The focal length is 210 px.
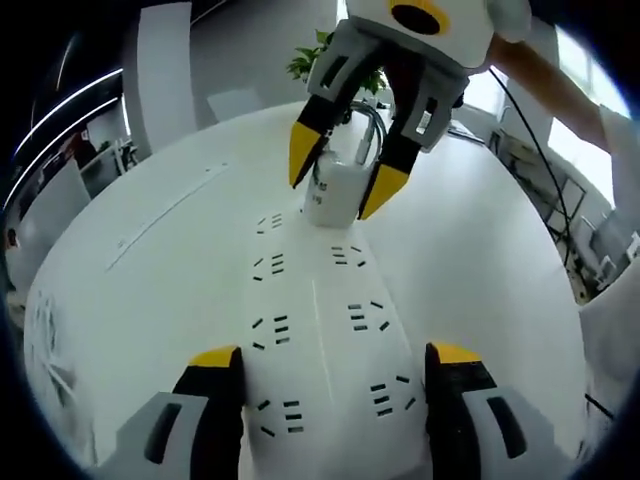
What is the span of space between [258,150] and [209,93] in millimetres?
1872

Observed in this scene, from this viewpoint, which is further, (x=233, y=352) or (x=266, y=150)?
(x=266, y=150)

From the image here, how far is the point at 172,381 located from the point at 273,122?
731mm

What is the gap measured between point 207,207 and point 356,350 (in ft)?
0.81

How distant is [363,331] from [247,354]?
0.203 ft

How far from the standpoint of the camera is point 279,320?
0.351ft

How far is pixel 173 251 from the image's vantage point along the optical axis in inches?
7.20

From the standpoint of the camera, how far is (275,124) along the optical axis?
1.880 feet

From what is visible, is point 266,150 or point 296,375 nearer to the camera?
point 296,375

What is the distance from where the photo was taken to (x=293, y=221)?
163 mm

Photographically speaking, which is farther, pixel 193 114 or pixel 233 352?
pixel 193 114

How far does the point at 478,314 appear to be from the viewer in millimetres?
134

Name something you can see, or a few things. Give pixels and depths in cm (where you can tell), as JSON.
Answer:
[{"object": "long white power strip", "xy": [320, 329], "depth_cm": 10.1}, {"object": "green plant", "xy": [301, 66]}, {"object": "white charger", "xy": [335, 190], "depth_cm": 13.6}, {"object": "white round table", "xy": [150, 260], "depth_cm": 17.3}]

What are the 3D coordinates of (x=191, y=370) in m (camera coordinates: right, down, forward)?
(-0.059, 0.052, 0.065)

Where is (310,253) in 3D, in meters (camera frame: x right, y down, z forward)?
(-0.012, 0.003, 0.138)

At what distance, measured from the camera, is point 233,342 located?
12.3 cm

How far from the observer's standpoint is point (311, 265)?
5.15 inches

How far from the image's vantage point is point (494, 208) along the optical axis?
0.25 m
